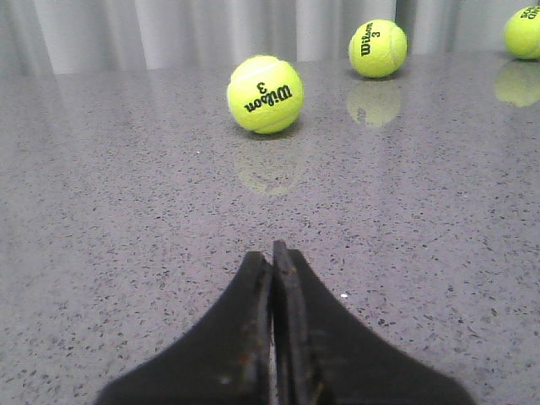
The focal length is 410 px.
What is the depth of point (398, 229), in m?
0.238
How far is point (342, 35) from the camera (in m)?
0.635
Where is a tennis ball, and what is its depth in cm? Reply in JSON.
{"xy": [265, 90], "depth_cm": 34.2}
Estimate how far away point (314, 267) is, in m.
0.214
